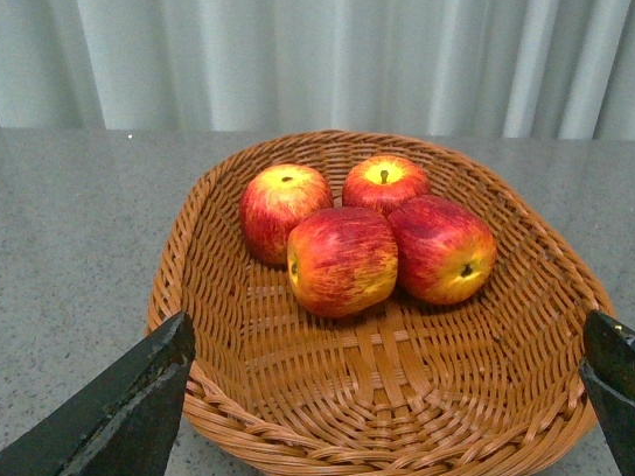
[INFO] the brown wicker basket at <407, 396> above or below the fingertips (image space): below
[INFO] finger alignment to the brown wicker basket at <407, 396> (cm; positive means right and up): (+2.8, -13.8)
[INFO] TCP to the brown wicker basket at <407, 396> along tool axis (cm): 9.2
